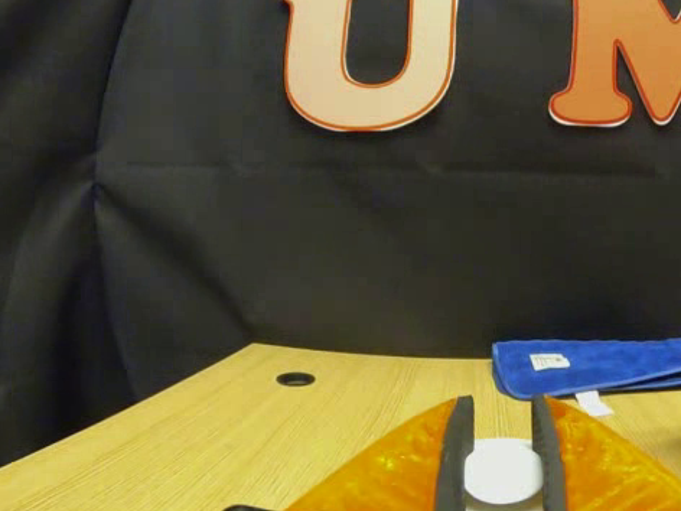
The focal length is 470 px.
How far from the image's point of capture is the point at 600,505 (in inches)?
2.98

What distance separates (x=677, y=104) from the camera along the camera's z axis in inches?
18.62

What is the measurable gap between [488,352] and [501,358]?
6.0 centimetres

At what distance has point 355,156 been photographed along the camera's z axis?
664 mm

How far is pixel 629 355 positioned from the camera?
20.99 inches

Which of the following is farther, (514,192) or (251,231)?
(251,231)

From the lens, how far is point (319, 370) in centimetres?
66.9

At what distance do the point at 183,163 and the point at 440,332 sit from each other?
503mm

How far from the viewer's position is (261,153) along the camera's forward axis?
27.49 inches

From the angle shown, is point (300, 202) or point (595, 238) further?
point (300, 202)

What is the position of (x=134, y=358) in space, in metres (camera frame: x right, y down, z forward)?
(-0.388, 0.212, 0.767)

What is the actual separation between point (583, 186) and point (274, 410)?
1.723 feet

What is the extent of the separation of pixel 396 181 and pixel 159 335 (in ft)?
1.660

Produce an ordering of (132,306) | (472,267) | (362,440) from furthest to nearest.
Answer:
(132,306)
(472,267)
(362,440)

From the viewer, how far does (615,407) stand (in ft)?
1.498

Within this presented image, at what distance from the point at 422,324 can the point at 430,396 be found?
15.4cm

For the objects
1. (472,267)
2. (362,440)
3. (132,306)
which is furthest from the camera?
(132,306)

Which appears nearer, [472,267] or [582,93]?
[582,93]

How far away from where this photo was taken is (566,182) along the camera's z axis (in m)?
0.568

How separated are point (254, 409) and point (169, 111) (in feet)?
1.709

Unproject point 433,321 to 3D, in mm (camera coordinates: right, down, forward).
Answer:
(137, 114, 685)

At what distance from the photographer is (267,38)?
2.190 ft

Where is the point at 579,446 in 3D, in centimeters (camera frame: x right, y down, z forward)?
(5.8, 6.0, 10.2)
